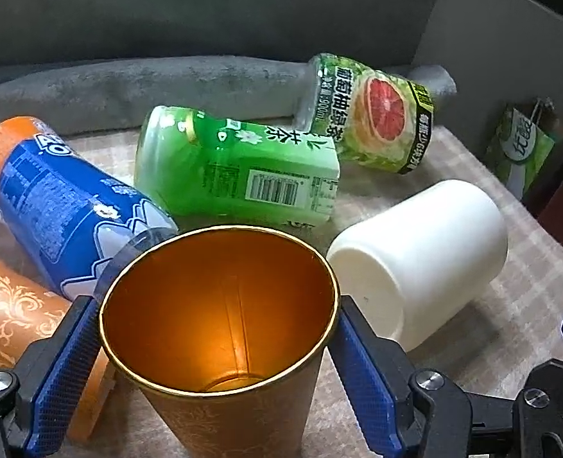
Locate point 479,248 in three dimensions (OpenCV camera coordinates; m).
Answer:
(0.105, 0.012, 0.190)

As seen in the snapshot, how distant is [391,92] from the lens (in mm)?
273

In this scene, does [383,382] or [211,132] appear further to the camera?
[211,132]

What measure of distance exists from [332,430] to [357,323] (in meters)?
0.094

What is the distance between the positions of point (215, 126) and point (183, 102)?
10.2cm

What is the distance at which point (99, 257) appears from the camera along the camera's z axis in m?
0.146

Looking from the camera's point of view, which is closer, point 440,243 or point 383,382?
point 383,382

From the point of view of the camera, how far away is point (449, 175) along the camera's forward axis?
0.354 metres

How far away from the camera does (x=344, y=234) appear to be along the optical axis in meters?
0.193

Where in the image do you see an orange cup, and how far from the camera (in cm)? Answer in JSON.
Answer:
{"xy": [222, 337], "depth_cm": 15.1}

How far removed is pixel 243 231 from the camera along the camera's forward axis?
5.40 inches

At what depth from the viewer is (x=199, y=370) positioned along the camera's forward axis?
15.1cm

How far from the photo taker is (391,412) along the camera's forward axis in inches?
2.96

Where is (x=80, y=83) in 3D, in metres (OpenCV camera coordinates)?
(-0.150, -0.110, 0.257)

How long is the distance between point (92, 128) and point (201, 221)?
126 millimetres

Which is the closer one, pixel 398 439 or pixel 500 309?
pixel 398 439

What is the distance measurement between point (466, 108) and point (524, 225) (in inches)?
12.00

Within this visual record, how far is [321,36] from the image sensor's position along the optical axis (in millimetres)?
364
